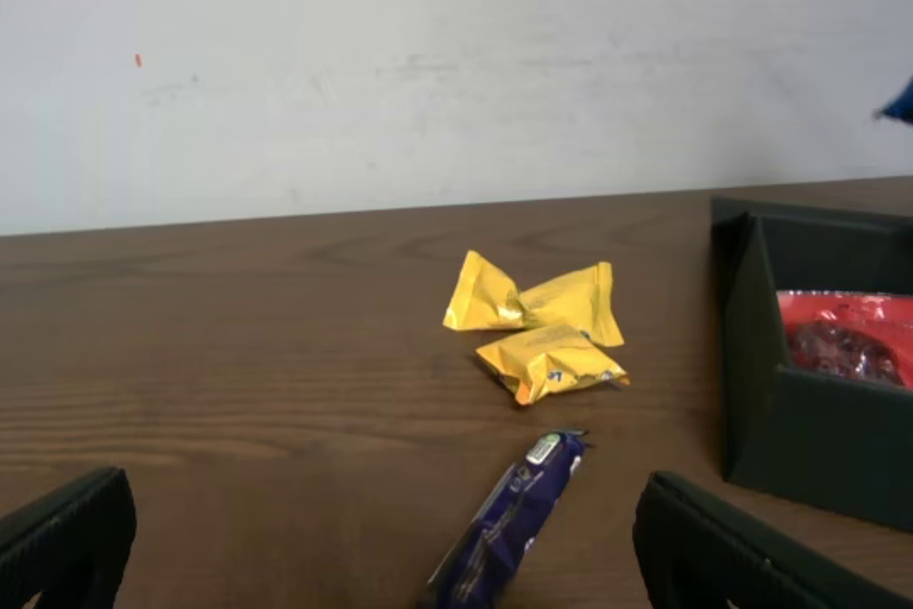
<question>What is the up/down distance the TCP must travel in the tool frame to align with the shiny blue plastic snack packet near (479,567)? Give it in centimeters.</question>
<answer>About 12.8 centimetres down.</answer>
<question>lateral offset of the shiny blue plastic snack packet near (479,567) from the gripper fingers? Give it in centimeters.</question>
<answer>Looks like 4.3 centimetres to the right.</answer>
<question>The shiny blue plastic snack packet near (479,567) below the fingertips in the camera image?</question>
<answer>Yes.</answer>
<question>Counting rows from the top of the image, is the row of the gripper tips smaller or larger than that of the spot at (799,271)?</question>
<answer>The row number is larger for the gripper tips.</answer>
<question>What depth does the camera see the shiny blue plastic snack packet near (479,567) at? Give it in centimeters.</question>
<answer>23.0 centimetres or so.</answer>
